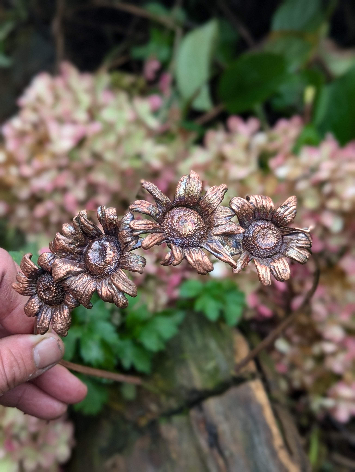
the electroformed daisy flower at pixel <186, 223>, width Probably around 1.9 in.
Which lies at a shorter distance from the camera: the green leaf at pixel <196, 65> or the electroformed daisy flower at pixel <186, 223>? That's the electroformed daisy flower.
